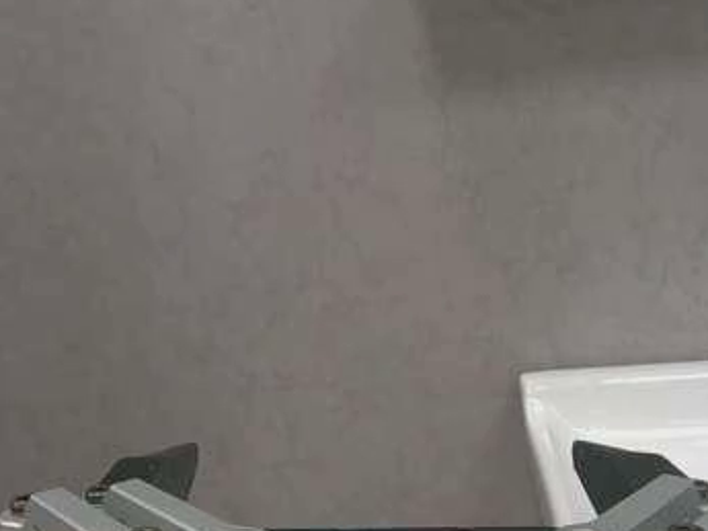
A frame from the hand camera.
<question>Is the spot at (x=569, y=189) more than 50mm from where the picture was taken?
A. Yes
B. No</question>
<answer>A</answer>
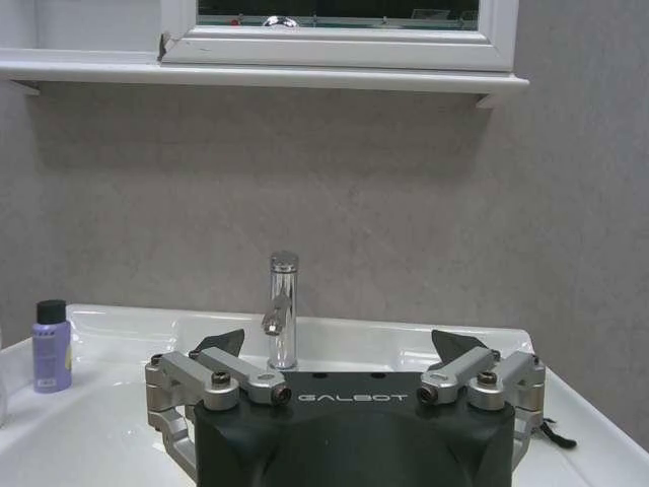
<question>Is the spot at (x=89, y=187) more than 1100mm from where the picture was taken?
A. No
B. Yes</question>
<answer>A</answer>
